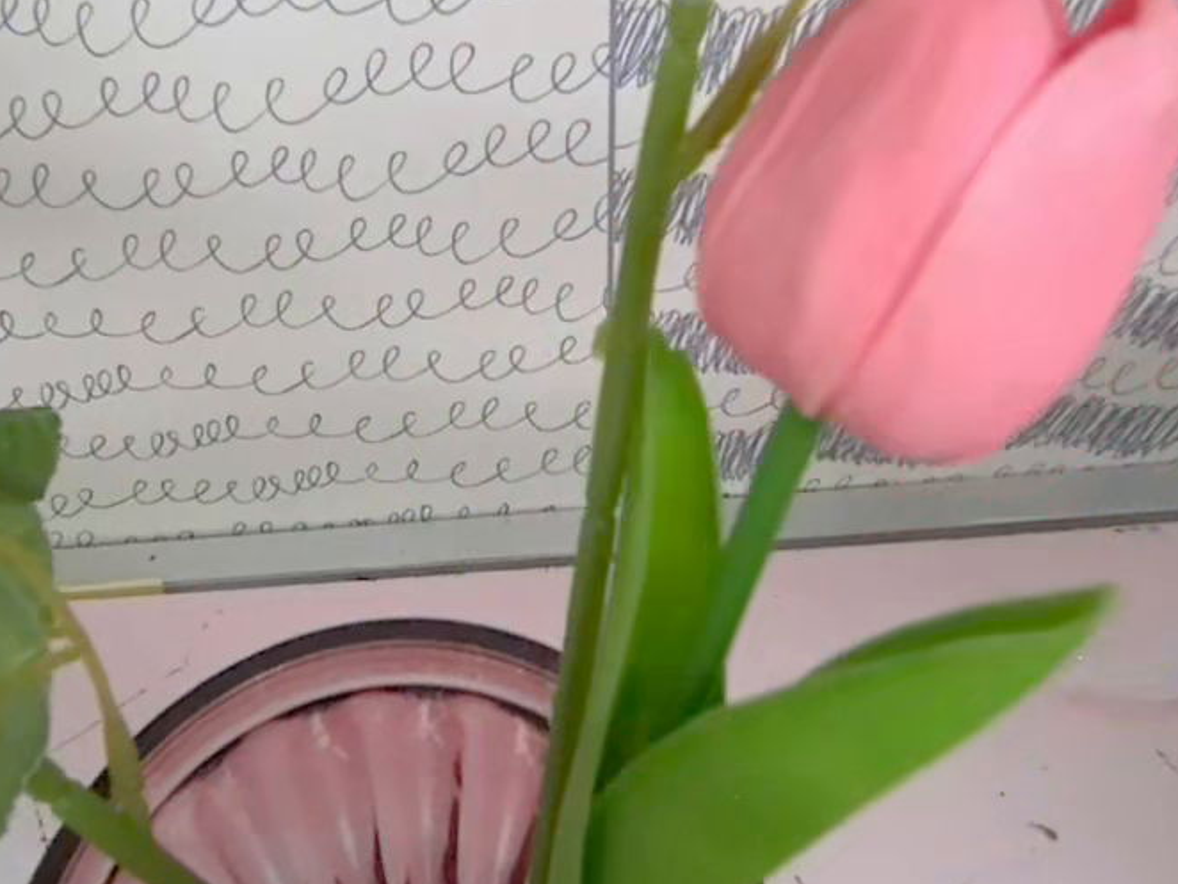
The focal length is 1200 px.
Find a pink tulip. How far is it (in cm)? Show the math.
Position in the image: (935, 205)
Opposite edges: (767, 85), (1134, 273)
Apparent size = sqrt((1134 - 767)^2 + (273 - 85)^2) = 412 px
Real size ≈ 3.3 cm
Depth = focal length * real size / apparent size = 1200 * 3.3 / 412 = 9.6 cm
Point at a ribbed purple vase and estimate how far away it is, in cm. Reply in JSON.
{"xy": [342, 776], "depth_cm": 18.3}
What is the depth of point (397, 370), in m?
0.438
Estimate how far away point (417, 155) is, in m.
0.379
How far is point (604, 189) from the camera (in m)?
0.388
